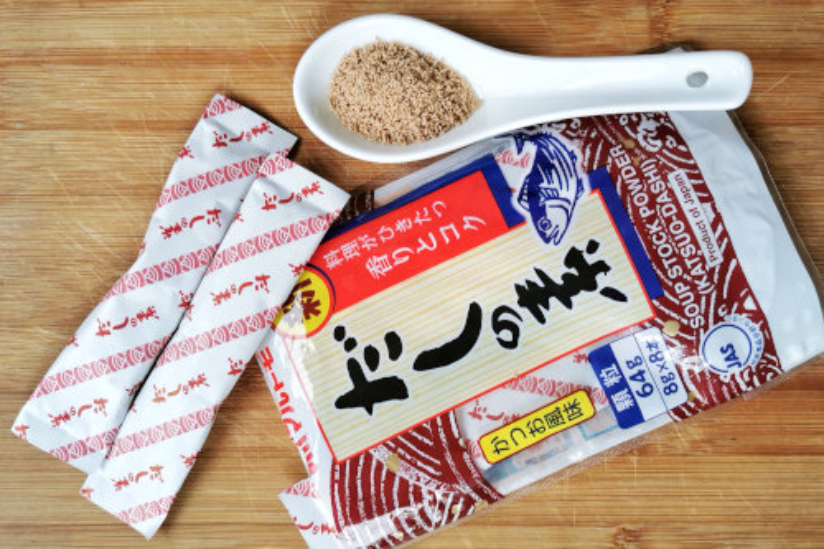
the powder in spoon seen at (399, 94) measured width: 29 mm.
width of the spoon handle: 15 mm.
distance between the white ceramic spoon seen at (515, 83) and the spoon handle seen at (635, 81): 34 mm.
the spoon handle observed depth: 234 mm.
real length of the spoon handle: 71 mm.
